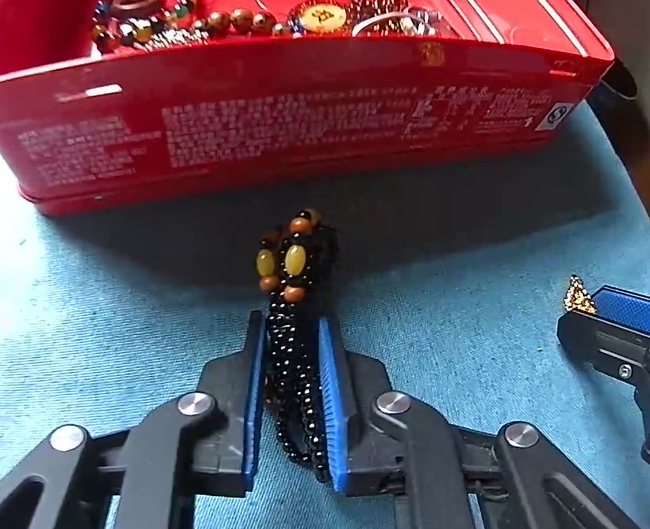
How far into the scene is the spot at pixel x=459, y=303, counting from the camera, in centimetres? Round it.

15 centimetres

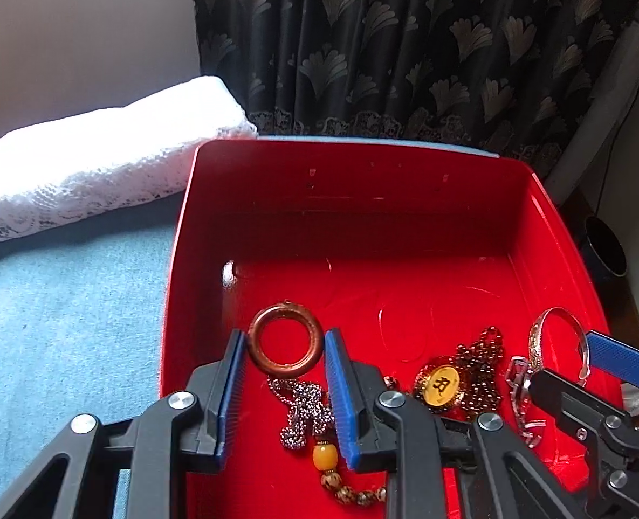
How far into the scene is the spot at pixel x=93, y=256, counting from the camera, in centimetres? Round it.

20 centimetres

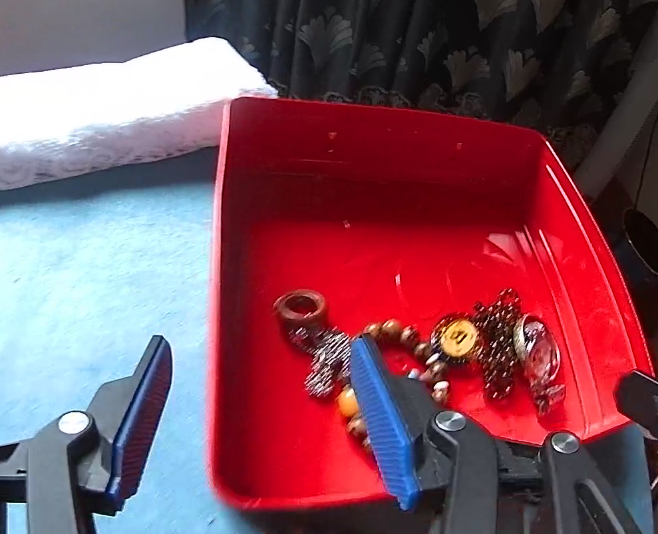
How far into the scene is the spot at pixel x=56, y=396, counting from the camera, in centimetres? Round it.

17 centimetres

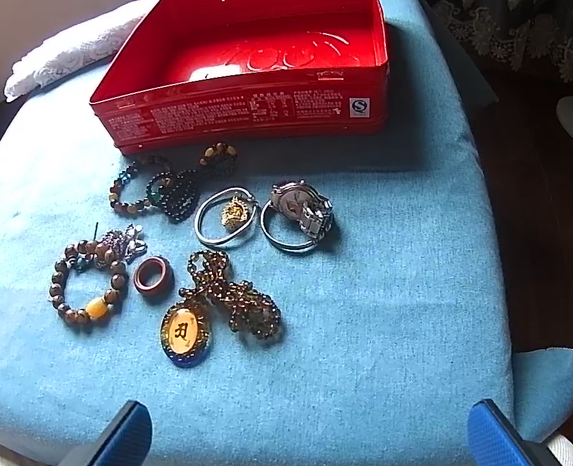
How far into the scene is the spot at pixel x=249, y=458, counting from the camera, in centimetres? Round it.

19 centimetres

